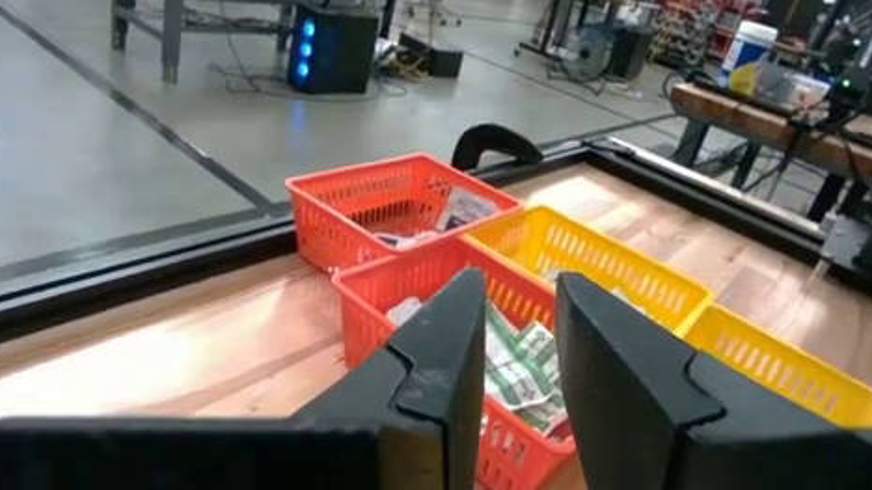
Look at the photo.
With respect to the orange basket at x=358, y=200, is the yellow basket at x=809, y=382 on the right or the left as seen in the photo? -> Right.
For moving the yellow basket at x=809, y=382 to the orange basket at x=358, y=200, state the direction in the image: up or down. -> Up.
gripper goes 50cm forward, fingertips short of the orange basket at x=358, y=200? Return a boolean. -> False
